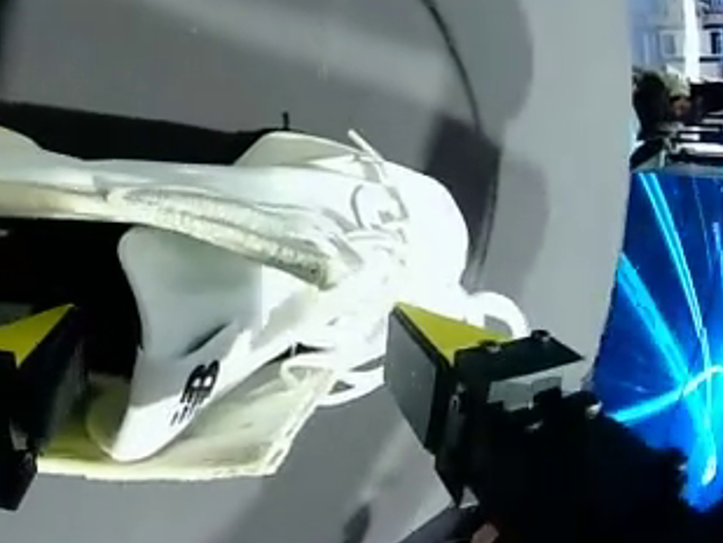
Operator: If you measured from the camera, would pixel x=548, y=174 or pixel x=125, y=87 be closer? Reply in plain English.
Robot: Checking pixel x=548, y=174 against pixel x=125, y=87, the one with less depth is pixel x=125, y=87.
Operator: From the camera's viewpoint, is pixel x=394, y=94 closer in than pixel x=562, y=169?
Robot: Yes
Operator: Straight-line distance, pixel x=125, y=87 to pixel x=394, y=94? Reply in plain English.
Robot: The distance separating pixel x=125, y=87 and pixel x=394, y=94 is roughly 0.157 metres.
